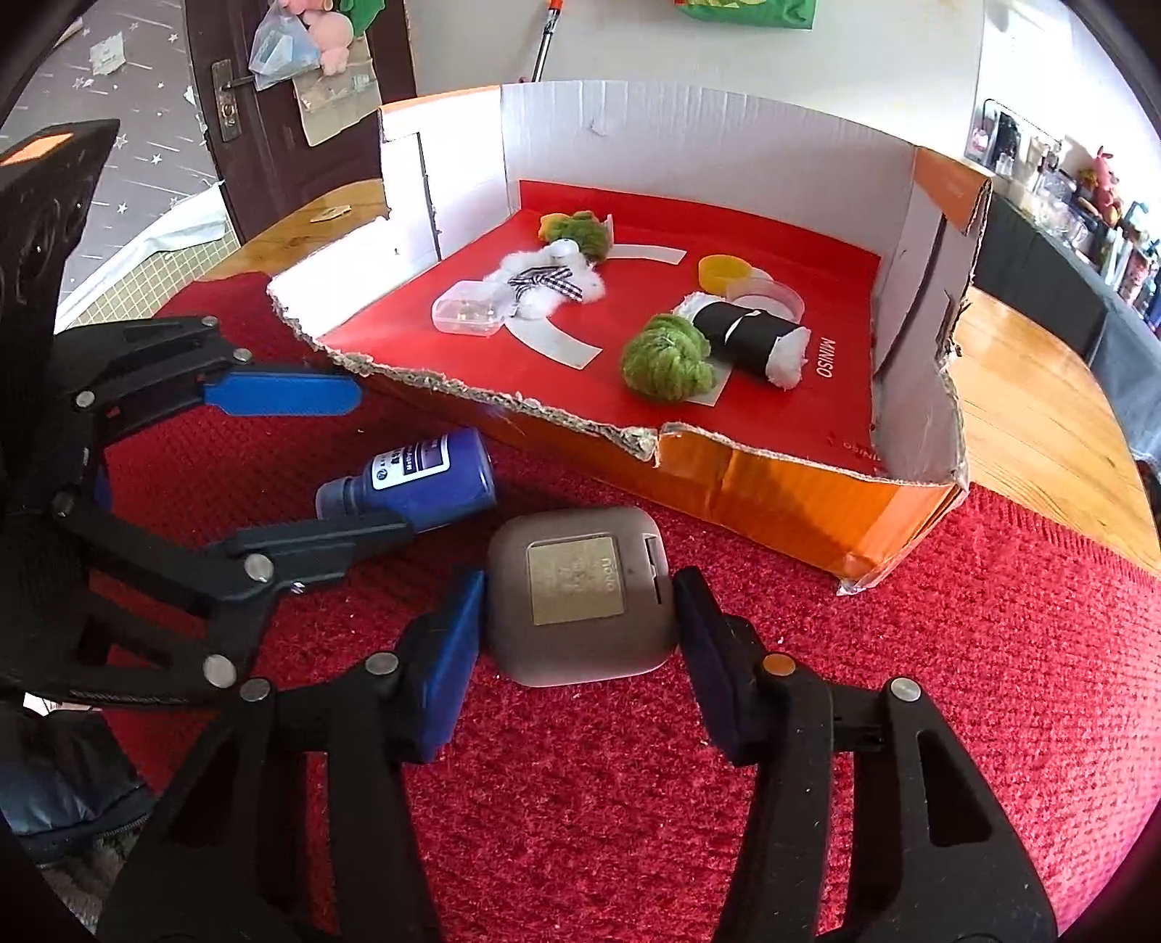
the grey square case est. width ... 4.6 cm
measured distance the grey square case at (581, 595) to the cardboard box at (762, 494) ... 4.9 cm
